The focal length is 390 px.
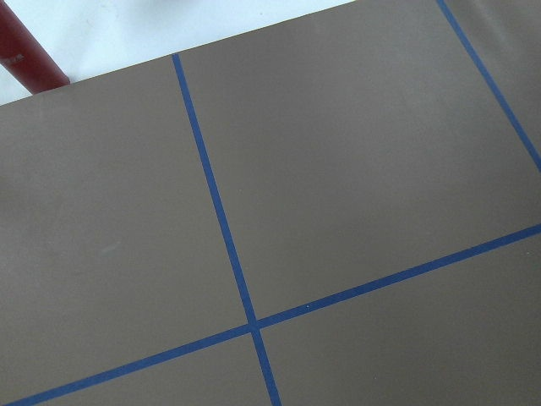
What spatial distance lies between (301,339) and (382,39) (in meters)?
0.42

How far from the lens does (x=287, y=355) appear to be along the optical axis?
43.6 cm

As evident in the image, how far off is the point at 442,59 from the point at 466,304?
1.089 ft

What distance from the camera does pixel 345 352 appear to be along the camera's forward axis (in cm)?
43.4

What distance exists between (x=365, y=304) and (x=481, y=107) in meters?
0.30

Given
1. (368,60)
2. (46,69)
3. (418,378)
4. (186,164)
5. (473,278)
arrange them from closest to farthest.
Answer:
(418,378) < (473,278) < (186,164) < (368,60) < (46,69)

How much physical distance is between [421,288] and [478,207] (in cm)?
12.5

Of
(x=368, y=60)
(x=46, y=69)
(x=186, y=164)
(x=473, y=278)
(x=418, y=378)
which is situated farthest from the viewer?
(x=46, y=69)

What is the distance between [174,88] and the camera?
0.55 m

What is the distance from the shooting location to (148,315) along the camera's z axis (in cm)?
45.4

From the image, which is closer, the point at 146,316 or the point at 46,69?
the point at 146,316

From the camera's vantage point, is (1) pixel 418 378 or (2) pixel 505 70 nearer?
(1) pixel 418 378

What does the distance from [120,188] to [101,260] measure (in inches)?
3.72

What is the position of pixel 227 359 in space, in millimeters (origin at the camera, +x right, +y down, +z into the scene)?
(-48, 171, 436)

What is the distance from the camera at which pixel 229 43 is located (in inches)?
22.31

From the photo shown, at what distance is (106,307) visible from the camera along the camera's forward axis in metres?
0.46

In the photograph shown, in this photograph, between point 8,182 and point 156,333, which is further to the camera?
point 8,182

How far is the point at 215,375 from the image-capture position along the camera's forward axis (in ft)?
1.42

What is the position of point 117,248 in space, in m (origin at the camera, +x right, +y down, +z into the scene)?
(-0.188, 0.052, 0.480)

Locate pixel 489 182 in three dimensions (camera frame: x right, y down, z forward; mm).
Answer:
(272, -29, 488)

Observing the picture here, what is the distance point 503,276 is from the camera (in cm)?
45.3

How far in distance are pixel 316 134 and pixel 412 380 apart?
0.31m

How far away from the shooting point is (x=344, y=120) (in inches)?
20.57
